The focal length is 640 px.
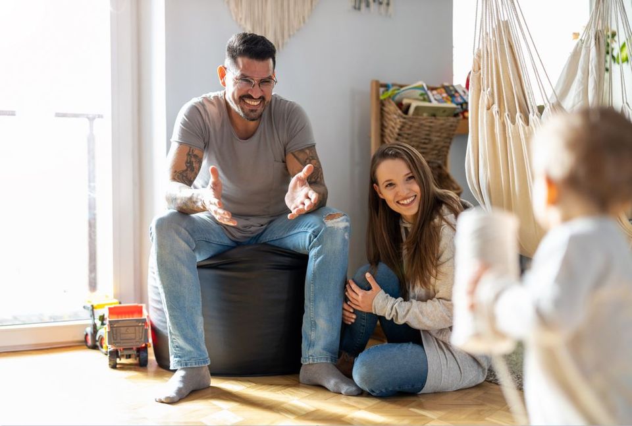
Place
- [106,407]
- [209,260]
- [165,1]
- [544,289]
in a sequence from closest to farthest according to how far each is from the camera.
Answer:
1. [544,289]
2. [106,407]
3. [209,260]
4. [165,1]

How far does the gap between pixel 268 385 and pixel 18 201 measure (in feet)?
3.94

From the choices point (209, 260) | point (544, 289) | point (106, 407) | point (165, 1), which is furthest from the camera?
point (165, 1)

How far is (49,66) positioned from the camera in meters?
2.37

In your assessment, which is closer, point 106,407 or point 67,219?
point 106,407

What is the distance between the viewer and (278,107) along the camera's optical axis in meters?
2.15

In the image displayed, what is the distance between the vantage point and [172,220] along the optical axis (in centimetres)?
183

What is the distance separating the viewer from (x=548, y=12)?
3.04 m

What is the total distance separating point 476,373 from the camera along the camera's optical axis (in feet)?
5.94

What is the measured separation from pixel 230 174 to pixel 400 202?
0.58 metres

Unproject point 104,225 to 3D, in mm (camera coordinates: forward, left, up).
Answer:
(2506, 826, -48)

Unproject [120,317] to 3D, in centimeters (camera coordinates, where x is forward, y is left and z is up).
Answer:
(214, 65, -35)

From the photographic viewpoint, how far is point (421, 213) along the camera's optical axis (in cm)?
182

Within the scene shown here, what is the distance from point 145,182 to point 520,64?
1444 millimetres

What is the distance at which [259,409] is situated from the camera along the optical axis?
64.8 inches

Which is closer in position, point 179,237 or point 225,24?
point 179,237

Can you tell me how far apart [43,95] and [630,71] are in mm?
2131

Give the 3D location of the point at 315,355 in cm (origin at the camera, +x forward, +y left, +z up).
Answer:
(184, 0, -41)

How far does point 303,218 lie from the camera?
6.43ft

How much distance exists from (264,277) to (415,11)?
1462mm

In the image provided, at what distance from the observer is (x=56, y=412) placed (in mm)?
1615

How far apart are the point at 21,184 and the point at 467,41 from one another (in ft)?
7.15
